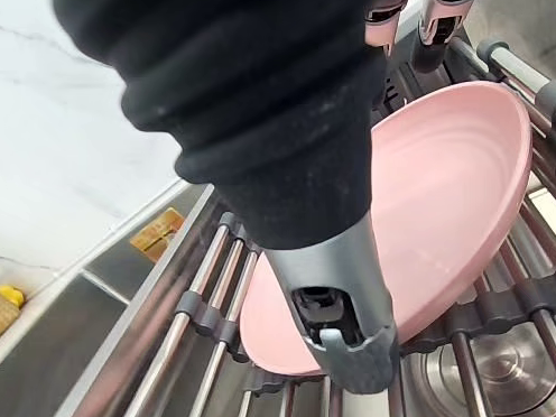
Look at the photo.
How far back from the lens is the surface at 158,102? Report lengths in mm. 51 millimetres
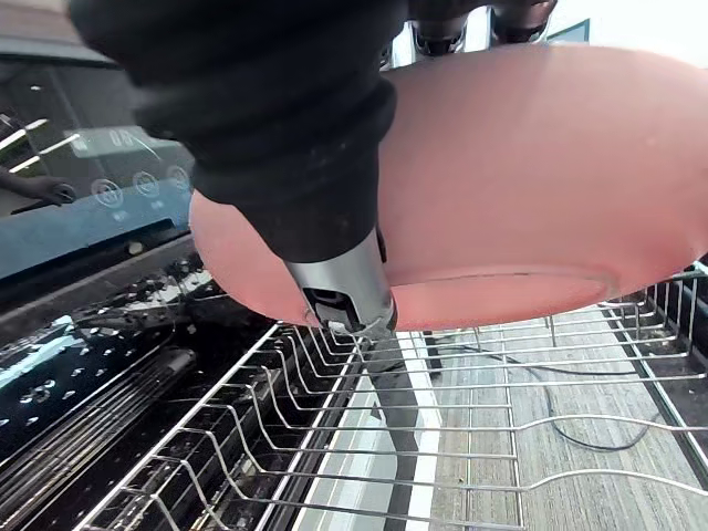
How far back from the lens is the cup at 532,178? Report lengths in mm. 77 millimetres
